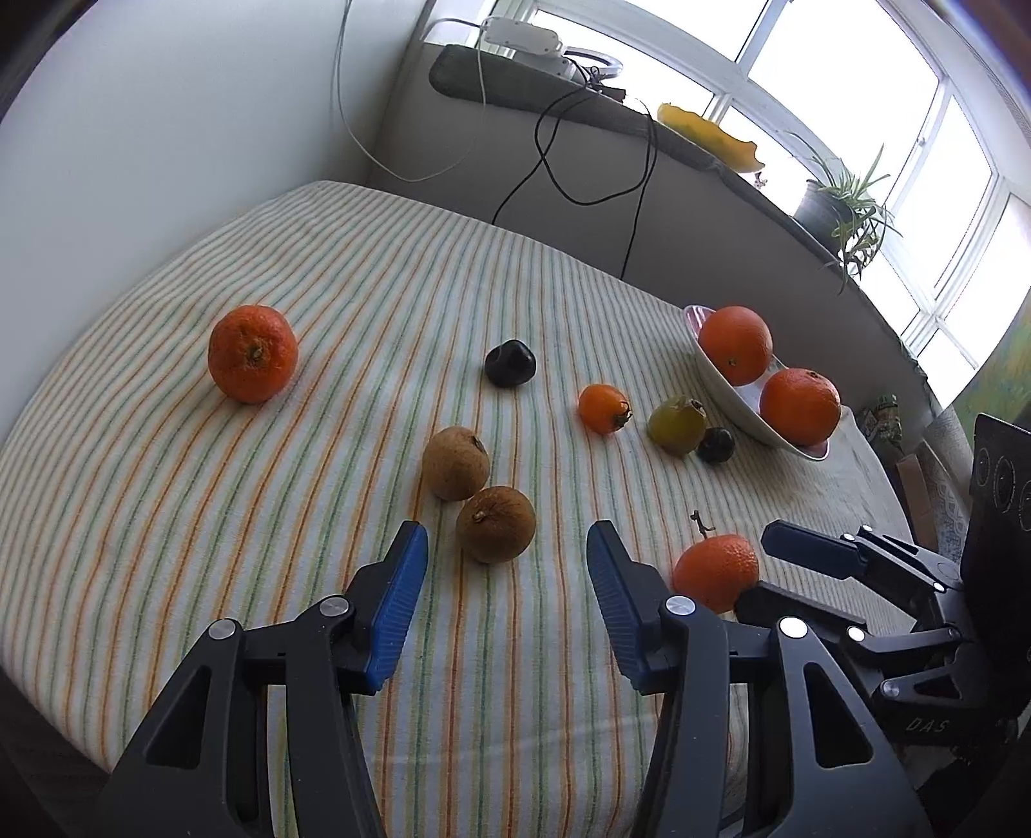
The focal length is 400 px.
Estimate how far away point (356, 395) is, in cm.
16.1
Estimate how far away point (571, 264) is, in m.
0.351
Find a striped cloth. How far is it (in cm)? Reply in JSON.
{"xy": [513, 726], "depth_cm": 9.5}
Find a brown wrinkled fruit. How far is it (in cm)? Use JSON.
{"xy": [456, 463], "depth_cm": 13.5}
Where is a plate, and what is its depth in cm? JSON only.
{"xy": [739, 403], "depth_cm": 23.6}
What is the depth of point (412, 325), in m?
0.205
